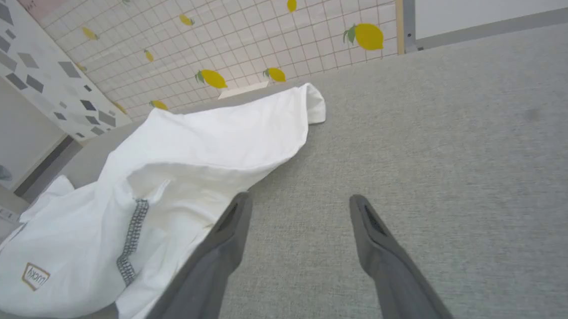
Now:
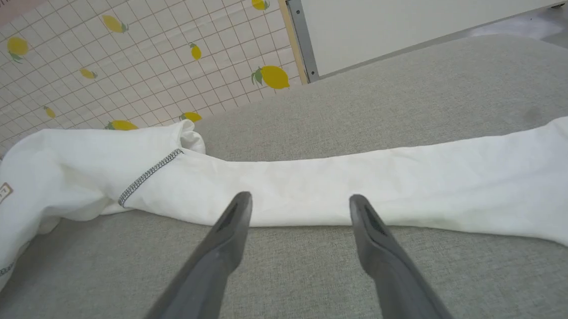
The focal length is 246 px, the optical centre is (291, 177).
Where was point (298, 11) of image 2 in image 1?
out of view
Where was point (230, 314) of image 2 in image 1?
hidden
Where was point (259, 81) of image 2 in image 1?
[351, 40]
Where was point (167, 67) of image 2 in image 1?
[260, 19]
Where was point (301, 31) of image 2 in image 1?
out of view
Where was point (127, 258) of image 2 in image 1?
[264, 201]
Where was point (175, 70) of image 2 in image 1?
[267, 22]
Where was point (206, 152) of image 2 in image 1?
[325, 111]
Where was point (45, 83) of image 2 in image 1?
[148, 27]
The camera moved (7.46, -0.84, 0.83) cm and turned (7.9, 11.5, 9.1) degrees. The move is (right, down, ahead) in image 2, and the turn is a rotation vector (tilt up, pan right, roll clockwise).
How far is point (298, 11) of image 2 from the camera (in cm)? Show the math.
Same point in image 1: out of view, so can't triangulate
Depth ≈ 82.4 cm
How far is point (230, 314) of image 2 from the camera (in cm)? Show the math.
Same point in image 1: hidden, so can't triangulate
Depth ≈ 15.5 cm
